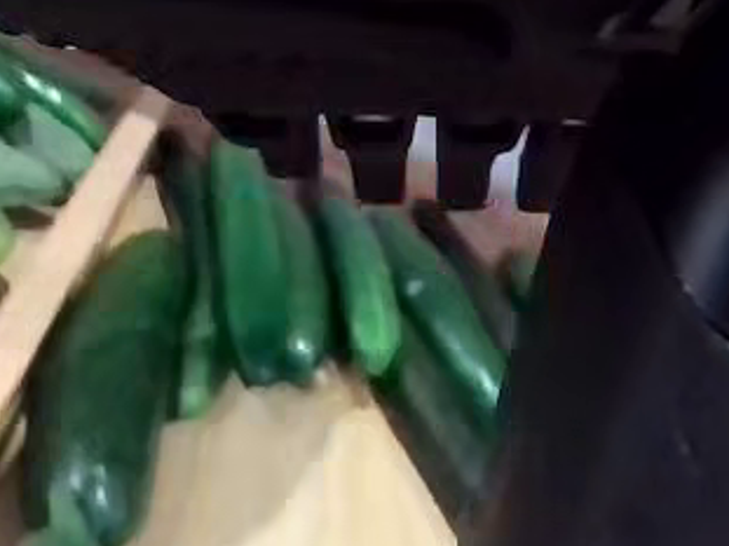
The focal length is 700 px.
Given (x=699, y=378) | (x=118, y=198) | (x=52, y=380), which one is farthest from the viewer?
(x=118, y=198)

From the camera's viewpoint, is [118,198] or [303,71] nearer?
[303,71]

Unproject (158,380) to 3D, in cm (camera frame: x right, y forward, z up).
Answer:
(-8.8, 32.2, -4.7)

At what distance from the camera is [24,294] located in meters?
0.329

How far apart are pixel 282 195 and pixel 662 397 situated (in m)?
0.410

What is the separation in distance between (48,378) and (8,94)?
161 mm

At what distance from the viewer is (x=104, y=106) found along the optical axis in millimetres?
481

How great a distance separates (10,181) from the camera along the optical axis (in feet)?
1.186

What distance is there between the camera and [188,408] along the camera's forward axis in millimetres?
333

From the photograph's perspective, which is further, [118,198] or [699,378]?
[118,198]

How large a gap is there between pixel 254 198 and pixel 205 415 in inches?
5.64

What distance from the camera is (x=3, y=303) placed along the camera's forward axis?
1.060 ft

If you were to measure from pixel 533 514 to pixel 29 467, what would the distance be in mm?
246

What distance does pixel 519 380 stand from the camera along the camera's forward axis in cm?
6.7

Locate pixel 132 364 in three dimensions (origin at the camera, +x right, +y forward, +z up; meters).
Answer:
(-0.096, 0.314, -0.039)

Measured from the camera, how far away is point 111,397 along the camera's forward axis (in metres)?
0.295

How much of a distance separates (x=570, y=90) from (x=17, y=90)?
15.02 inches

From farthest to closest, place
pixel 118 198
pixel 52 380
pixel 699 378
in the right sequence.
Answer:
pixel 118 198 → pixel 52 380 → pixel 699 378

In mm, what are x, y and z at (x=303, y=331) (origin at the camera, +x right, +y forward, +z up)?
(-31, 370, -31)

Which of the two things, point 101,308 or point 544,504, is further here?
point 101,308

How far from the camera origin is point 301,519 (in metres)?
0.325

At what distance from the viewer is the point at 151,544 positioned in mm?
278

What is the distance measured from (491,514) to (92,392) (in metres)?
0.251
